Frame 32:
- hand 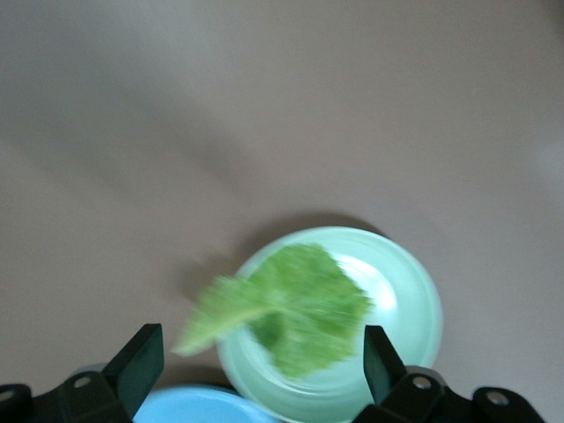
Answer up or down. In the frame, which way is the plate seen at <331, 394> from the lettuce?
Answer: down
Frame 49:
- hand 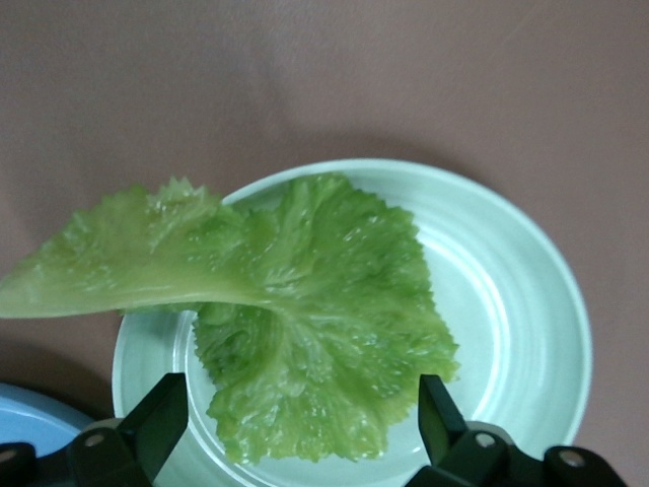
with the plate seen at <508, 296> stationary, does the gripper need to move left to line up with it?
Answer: No.
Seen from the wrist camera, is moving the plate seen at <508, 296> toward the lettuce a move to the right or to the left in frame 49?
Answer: left
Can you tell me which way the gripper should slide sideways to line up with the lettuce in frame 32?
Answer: right
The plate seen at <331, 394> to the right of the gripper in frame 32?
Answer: Yes.
